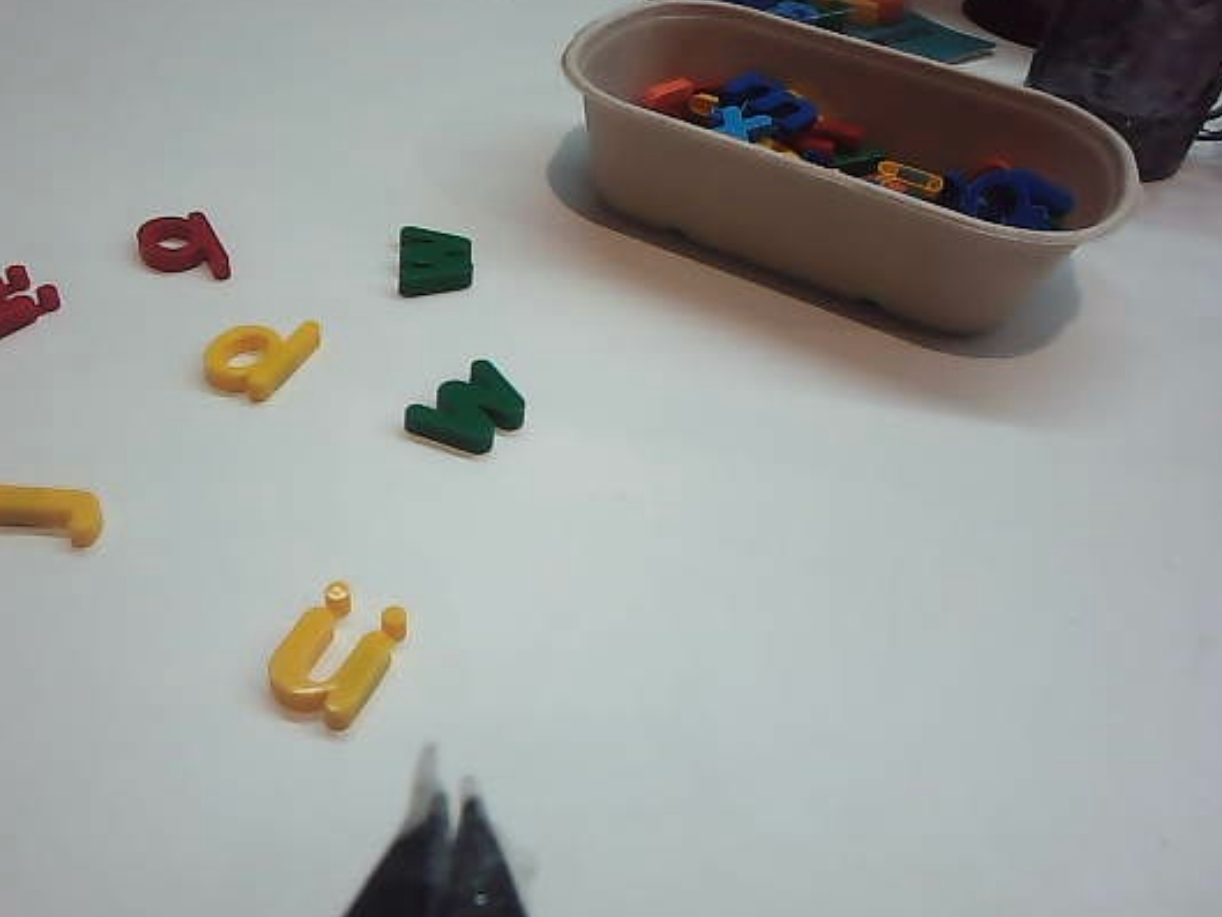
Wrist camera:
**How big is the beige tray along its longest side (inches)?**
6.1

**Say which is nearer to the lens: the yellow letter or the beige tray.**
yellow letter

